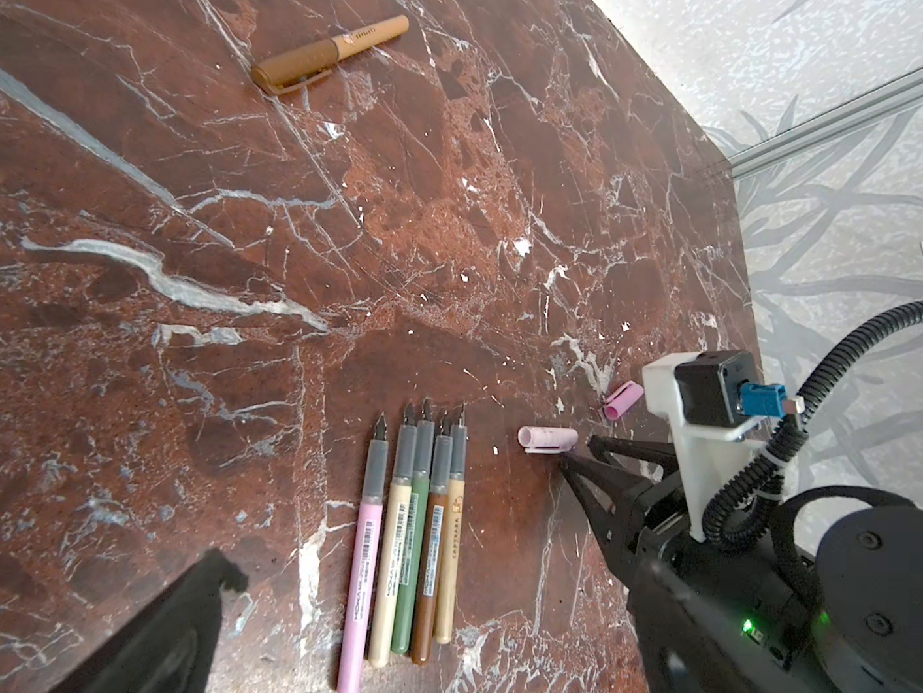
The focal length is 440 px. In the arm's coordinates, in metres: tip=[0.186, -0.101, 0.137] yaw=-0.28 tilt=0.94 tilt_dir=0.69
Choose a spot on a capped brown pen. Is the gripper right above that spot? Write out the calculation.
Capped brown pen: at (330, 51)
Going straight down, the gripper lands at: (236, 526)
Gap right in the picture: about 0.025 m
Gap up in the picture: about 0.249 m
Picture right, in the arm's axes = (cos(yaw), sin(yaw)) = (cos(-0.28), sin(-0.28)) = (0.961, -0.276)
Picture up, in the arm's axes = (-sin(yaw), cos(yaw)) = (0.276, 0.961)
Move = gap right * picture right + gap up * picture up = 0.025 * (0.961, -0.276) + 0.249 * (0.276, 0.961) = (0.093, 0.232) m
Target = tip + move = (0.186, -0.101) + (0.093, 0.232) = (0.279, 0.131) m
Distance to move = sqrt(0.093^2 + 0.232^2) = 0.250 m
Lined up (within 0.02 m)? 0.250 >= 0.02, so no
